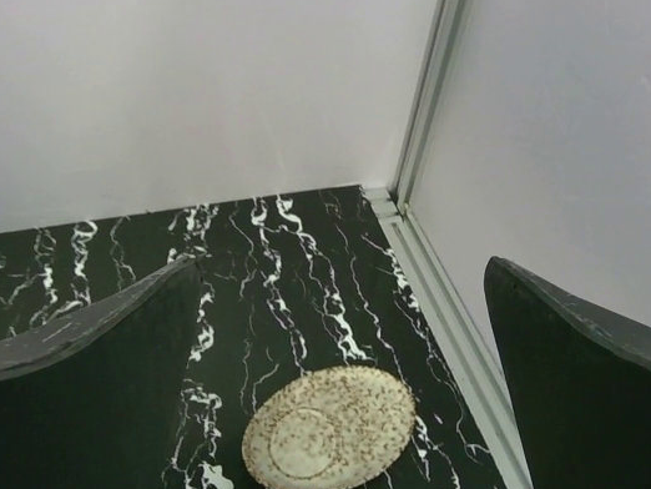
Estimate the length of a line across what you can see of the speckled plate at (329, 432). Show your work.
Real size: about 17.1 cm
Edge pixels: (250, 471), (408, 392)
Apparent size = sqrt((408 - 250)^2 + (471 - 392)^2) = 177 px
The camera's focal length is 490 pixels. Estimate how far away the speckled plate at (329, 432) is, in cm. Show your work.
Distance = focal length * real size / apparent size = 490 * 17.1 / 177 = 47.3 cm
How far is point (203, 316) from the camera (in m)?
0.549
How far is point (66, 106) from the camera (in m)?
0.514
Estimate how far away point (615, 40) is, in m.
0.370
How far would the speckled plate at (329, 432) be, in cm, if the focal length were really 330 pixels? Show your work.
Distance = focal length * real size / apparent size = 330 * 17.1 / 177 = 31.9 cm
